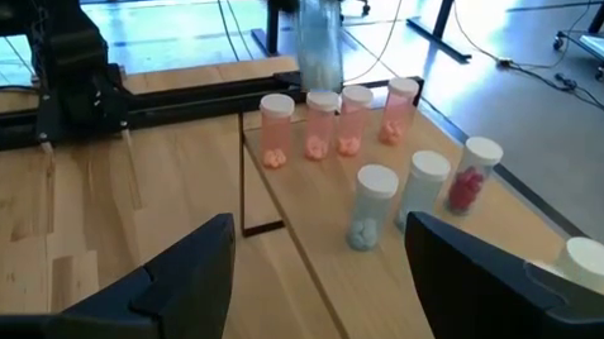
(1) Say the depth of the spot at pixel [564, 37]. (Unit: feet)
Solution: 10.6 feet
(2) What's the distance to the spot at pixel [524, 15] from the camera position, in feet?
Solution: 12.7 feet
(3) Going by depth from the camera, is the spot at pixel [236, 19] the nearer one relative to the spot at pixel [319, 6]? True or false?
Solution: false
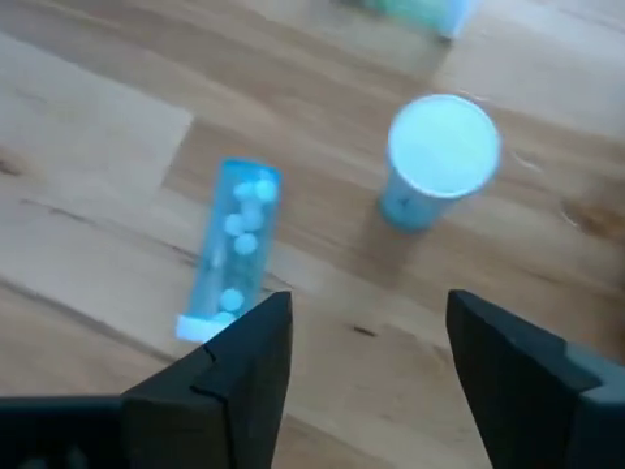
(4) Say the depth of the spot at pixel [4, 295]. (Unit: feet)
Solution: 0.6 feet
(5) What's the distance to the spot at pixel [343, 358] from the camera position, in feet?
Solution: 0.5 feet
